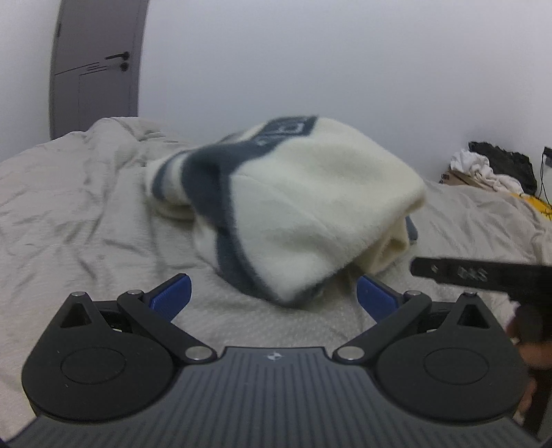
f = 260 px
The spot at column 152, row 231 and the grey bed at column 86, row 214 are 13cm apart.
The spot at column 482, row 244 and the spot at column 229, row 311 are 47cm apart.
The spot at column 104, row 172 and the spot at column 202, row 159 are 29cm apart.
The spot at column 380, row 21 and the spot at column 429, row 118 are 50cm apart.
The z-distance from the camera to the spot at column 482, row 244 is 37cm.
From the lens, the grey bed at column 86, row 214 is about 32cm away.
